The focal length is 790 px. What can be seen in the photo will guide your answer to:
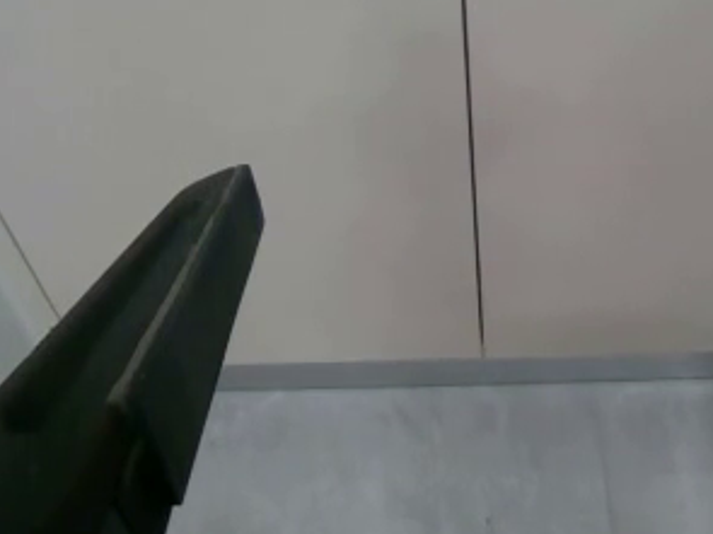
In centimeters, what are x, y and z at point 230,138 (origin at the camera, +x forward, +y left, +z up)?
(62.1, 9.4, 9.8)

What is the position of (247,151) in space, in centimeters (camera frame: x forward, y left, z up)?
(62.9, 8.2, 9.0)

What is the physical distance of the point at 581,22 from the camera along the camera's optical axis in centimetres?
51.5

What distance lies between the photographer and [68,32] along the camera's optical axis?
1.888 feet

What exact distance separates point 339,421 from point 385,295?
8.16 inches

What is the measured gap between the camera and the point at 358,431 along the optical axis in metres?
0.859

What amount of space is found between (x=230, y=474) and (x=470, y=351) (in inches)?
11.03

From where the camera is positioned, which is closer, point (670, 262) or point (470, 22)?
point (470, 22)

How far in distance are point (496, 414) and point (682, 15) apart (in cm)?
48.1

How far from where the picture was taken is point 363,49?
55.2cm

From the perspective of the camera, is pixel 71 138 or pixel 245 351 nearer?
pixel 71 138

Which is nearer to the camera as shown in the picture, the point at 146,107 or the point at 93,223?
the point at 146,107

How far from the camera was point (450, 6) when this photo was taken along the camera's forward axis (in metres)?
0.521

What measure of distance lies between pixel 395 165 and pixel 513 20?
0.153 metres

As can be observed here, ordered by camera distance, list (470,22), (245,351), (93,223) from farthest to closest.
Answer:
(245,351), (93,223), (470,22)

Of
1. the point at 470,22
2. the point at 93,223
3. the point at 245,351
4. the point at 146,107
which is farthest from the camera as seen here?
the point at 245,351

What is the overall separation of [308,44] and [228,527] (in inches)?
19.08

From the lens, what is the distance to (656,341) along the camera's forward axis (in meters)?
0.732

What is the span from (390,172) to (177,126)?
0.162 meters

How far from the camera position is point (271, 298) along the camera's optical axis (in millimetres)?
741

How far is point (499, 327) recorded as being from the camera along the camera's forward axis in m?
0.741

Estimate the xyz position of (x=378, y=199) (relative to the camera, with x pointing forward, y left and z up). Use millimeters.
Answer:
(647, -18, 55)

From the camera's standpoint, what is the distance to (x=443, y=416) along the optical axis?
856mm
